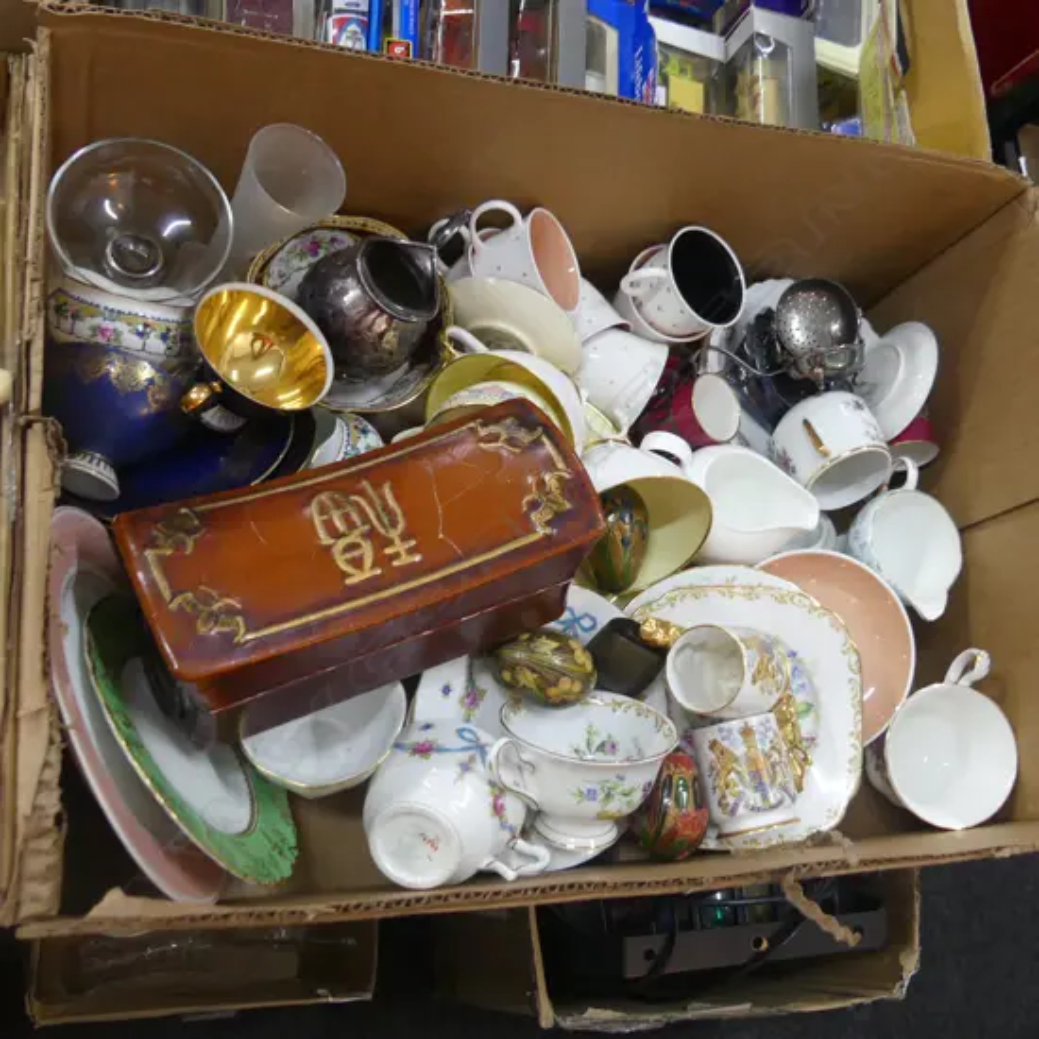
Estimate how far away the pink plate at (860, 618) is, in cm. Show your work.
Edges: (771, 557), (879, 737)
True size ~ 12.4 cm
Size in the image = sqrt((879 - 771)**2 + (737 - 557)**2) = 210 px
Focal length ~ 1440 px
Depth = focal length * true size / size in the image = 1440 * 12.4 / 210 = 85.0 cm
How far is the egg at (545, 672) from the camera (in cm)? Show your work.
Edges: (496, 667), (595, 667)
True size ~ 5.3 cm
Size in the image = 595 - 496 = 99 px
Depth = focal length * true size / size in the image = 1440 * 5.3 / 99 = 77.1 cm
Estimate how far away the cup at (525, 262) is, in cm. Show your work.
Edges: (468, 227), (581, 274)
True size ~ 7.2 cm
Size in the image = sqrt((581 - 468)**2 + (274 - 227)**2) = 122 px
Depth = focal length * true size / size in the image = 1440 * 7.2 / 122 = 85.0 cm
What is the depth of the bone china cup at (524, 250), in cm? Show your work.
Edges: (467, 229), (581, 276)
True size ~ 7.2 cm
Size in the image = sqrt((581 - 467)**2 + (276 - 229)**2) = 123 px
Depth = focal length * true size / size in the image = 1440 * 7.2 / 123 = 84.3 cm
